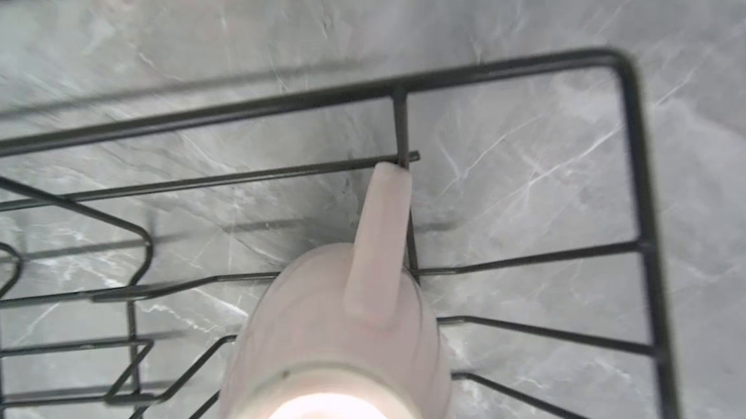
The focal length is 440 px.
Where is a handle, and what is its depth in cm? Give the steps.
Position in the image: (372, 289)
Edge pixels: (355, 239), (403, 249)
Size in pixels = √((403 - 355)² + (249 - 239)²) = 49 px
Physical size ≈ 1.4 cm
Depth = focal length · physical size / size in pixels = 440 · 1.4 / 49 = 12.6 cm
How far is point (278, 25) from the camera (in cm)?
24.4
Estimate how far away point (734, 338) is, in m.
0.217
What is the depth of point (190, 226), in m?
0.246
